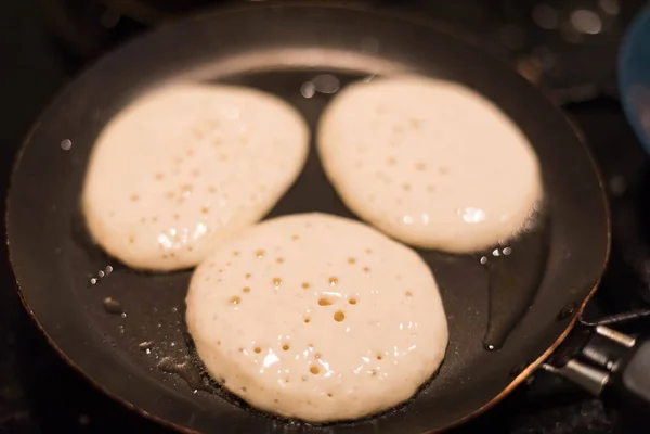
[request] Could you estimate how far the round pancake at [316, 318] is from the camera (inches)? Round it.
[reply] Roughly 17 in.
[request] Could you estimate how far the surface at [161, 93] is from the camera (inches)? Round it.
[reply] Roughly 20 in.
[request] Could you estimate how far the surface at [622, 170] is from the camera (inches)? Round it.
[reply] Roughly 21 in.
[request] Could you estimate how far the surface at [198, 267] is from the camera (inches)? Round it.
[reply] Roughly 17 in.
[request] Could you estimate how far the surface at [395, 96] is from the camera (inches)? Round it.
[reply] Roughly 20 in.
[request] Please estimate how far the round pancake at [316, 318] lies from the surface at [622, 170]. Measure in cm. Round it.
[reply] It's about 20 cm.
